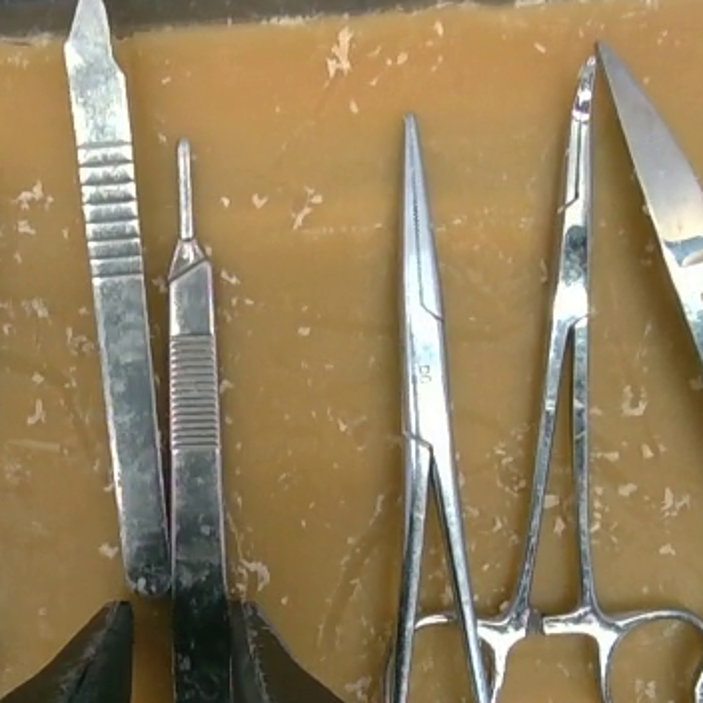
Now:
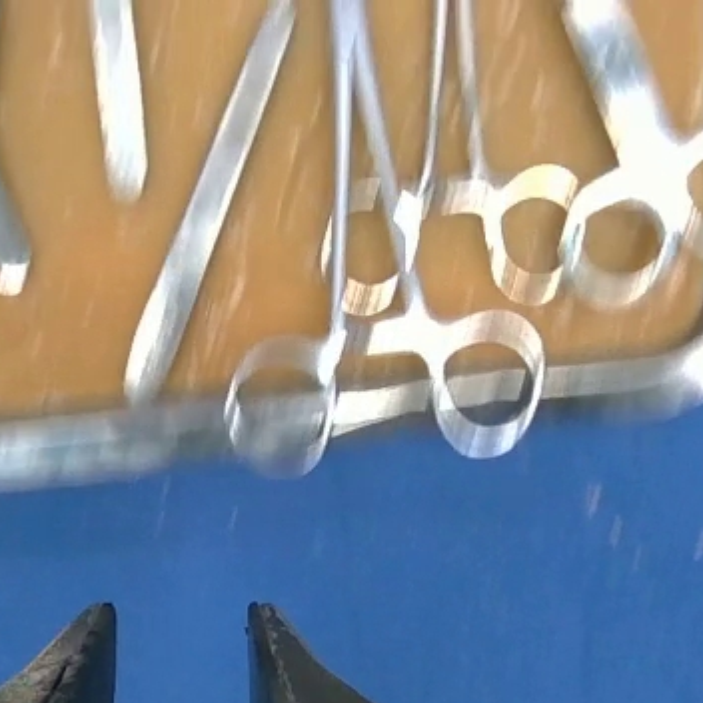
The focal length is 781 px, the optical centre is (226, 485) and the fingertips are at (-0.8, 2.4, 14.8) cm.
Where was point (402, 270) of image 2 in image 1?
out of view
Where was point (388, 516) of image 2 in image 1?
out of view
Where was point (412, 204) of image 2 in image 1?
[495, 637]
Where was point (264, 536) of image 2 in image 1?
out of view
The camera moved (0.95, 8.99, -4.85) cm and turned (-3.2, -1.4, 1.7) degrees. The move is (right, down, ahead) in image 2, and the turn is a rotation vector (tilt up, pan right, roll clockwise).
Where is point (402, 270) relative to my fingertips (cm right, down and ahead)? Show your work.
Same point in image 1: out of view, so can't triangulate
Depth ≈ 20.1 cm
Right of the camera = (x - centre x) * depth / focal length = (402 - 226) * 20.1 / 781 = 4.5 cm
Down from the camera = (y - centre y) * depth / focal length = (270 - 485) * 20.1 / 781 = -5.5 cm
From the fingertips = (right, down, depth) - fingertips = (4.5, -5.5, 20.1) - (-0.8, 2.4, 14.8) = (5.3, -7.9, 5.3) cm
Would closing now pinch that exact spot? no
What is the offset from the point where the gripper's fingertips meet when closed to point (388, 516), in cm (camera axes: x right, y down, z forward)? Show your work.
Same point in image 1: out of view, so can't triangulate
Depth ≈ 21.7 cm
Right of the camera = (x - centre x) * depth / focal length = (388 - 226) * 21.7 / 781 = 4.5 cm
Down from the camera = (y - centre y) * depth / focal length = (516 - 485) * 21.7 / 781 = 0.9 cm
From the fingertips = (right, down, depth) - fingertips = (4.5, 0.9, 21.7) - (-0.8, 2.4, 14.8) = (5.3, -1.5, 6.9) cm
Would closing now pinch that exact spot? no
